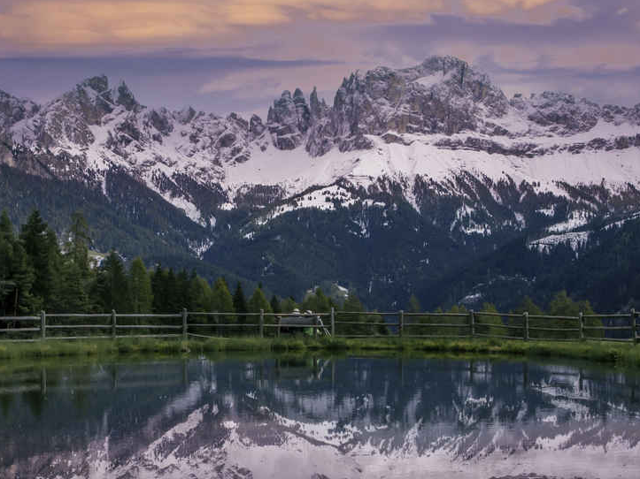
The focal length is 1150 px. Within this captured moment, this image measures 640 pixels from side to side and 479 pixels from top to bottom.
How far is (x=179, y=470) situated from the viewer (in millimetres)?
16168

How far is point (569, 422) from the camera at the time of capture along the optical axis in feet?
72.1

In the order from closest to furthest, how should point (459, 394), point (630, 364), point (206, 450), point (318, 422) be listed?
point (206, 450) < point (318, 422) < point (459, 394) < point (630, 364)

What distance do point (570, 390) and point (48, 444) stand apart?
15.6m

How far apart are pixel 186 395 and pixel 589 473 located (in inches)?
564

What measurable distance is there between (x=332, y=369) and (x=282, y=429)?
17.8 m

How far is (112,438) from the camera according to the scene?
19479 mm

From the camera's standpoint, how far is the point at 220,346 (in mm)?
51598

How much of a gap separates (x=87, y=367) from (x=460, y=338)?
63.8ft

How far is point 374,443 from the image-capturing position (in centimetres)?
1918

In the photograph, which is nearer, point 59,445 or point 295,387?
point 59,445

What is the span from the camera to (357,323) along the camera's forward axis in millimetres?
52995

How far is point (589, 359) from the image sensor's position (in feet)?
140

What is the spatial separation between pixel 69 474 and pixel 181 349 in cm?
3256

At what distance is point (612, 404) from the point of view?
84.7 ft

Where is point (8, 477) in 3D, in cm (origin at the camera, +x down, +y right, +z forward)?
(319, -416, 1522)

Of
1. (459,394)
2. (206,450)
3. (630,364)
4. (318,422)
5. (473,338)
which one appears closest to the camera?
(206,450)

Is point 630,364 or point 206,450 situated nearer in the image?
point 206,450

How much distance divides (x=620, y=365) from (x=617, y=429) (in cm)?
1967

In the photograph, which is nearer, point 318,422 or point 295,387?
point 318,422

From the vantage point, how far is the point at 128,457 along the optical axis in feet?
56.9

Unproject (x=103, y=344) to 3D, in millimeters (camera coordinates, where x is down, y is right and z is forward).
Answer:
(4345, -8975, 47313)

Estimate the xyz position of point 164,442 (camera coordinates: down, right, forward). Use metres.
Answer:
(3.40, -2.61, 19.16)
